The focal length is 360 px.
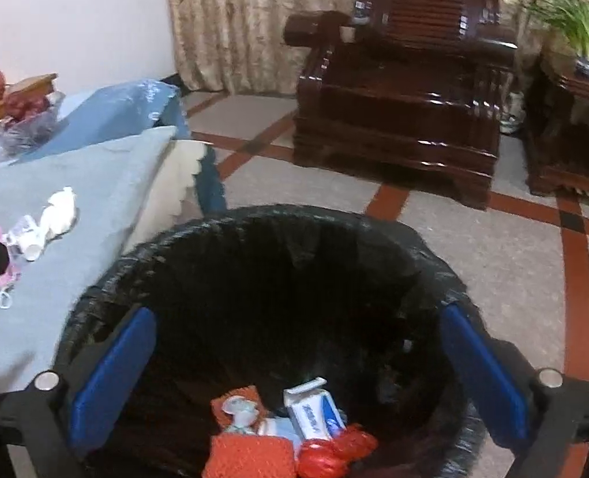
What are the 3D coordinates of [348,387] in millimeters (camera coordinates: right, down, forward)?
(65, 182, 405)

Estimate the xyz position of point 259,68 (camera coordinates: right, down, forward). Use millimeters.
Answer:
(-238, -1145, 2191)

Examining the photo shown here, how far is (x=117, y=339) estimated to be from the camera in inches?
3.74

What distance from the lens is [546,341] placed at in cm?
71.5

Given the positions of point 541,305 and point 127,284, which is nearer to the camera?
point 127,284

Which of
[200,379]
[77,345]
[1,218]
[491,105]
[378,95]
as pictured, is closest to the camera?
[77,345]

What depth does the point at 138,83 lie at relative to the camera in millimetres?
1006

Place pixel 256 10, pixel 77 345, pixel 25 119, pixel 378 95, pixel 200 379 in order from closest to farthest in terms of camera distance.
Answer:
1. pixel 77 345
2. pixel 200 379
3. pixel 25 119
4. pixel 378 95
5. pixel 256 10

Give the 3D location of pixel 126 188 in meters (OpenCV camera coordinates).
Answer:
(-0.223, -0.062, 0.430)

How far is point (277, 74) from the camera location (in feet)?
7.11

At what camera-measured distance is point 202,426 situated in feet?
1.28

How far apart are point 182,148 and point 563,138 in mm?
1285

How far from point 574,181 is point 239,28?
214.8cm

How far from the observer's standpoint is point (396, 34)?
1432 millimetres

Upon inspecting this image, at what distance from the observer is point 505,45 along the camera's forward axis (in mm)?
794

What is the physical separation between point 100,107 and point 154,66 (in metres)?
1.75

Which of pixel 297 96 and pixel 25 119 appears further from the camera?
pixel 297 96

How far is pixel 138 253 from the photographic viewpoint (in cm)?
32.7

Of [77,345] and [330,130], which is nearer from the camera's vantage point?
[77,345]

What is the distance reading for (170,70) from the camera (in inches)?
95.50

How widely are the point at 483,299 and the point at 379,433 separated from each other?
665mm

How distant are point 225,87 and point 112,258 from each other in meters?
2.35

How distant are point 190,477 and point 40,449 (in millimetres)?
325
